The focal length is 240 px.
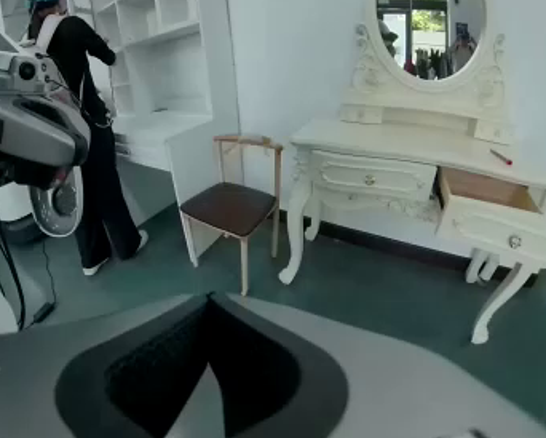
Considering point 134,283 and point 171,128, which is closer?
point 171,128

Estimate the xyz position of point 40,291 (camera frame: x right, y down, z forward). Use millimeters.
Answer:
(-1410, 527, 1074)

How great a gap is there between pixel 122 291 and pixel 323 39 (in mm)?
1720

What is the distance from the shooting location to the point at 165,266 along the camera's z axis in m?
1.373

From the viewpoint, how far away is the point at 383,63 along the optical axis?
36.69 inches

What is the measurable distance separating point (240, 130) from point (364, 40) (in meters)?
0.906

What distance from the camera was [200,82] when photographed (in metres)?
1.355

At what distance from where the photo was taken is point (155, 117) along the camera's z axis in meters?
1.352

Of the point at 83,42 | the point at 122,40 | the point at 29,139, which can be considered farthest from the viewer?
the point at 122,40

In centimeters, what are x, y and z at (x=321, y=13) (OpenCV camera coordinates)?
(28.7, -95.8, 93.5)

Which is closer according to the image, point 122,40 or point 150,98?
point 122,40

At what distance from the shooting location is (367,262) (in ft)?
4.648

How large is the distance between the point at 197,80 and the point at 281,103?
59.9 cm

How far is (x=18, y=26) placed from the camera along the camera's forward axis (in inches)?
27.43

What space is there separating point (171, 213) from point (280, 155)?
111.1 centimetres

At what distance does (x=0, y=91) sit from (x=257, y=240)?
150.2 centimetres

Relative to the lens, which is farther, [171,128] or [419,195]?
[171,128]

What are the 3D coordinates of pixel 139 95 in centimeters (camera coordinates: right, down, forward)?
(-94.9, -90.3, 143.2)

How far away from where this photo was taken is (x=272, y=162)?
1.550m

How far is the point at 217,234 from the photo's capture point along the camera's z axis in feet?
5.113

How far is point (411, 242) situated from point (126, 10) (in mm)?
2370

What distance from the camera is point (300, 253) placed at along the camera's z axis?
3.975ft

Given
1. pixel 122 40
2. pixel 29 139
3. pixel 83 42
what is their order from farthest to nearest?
pixel 122 40 → pixel 83 42 → pixel 29 139
